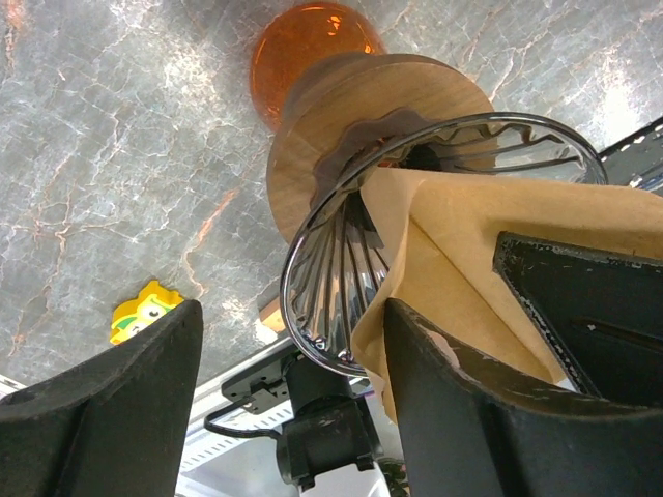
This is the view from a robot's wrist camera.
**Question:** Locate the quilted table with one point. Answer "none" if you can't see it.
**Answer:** none

**Question:** Is there a wooden collar in view? (yes/no)
**Answer:** yes

**Question:** Give the pixel coordinates of the table. Answer "none" if you can't see it.
**Answer:** (6, 155)

